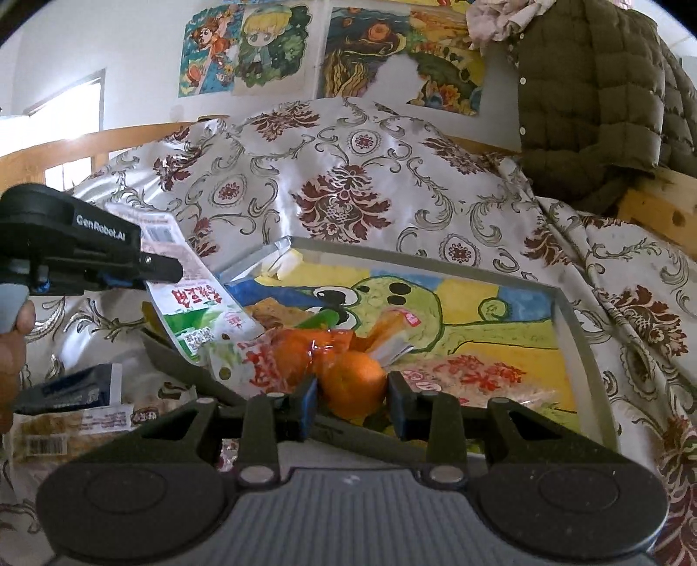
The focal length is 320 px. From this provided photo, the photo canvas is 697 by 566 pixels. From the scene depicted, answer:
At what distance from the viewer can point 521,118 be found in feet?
2.117

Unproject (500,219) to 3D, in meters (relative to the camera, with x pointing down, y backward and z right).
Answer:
(-0.145, -0.511, 0.259)

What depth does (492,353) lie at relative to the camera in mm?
273

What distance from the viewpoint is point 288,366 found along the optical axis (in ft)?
0.586

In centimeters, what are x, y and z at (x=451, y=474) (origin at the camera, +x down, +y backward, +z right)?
(3.3, -5.4, 1.9)

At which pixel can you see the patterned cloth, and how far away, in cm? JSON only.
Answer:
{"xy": [340, 174], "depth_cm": 52.8}

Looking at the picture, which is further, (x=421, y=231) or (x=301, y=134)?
(x=301, y=134)

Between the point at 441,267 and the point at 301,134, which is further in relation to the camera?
the point at 301,134

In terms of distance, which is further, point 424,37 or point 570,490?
point 424,37

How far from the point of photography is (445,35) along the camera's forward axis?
0.746 m

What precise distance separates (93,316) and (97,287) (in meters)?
0.103

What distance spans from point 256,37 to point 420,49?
0.563 meters

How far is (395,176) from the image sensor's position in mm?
542

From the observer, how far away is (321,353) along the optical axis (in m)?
0.191

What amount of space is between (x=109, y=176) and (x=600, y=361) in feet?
2.407

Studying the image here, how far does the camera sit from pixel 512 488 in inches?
1.85

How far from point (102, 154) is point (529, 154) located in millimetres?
1006

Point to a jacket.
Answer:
[601,100]

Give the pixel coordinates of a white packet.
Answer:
(191, 309)

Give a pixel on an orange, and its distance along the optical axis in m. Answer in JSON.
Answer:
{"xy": [355, 383], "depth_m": 0.126}

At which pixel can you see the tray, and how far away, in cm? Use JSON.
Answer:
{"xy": [570, 331], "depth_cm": 26.6}

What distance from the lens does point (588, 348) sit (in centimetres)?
22.3
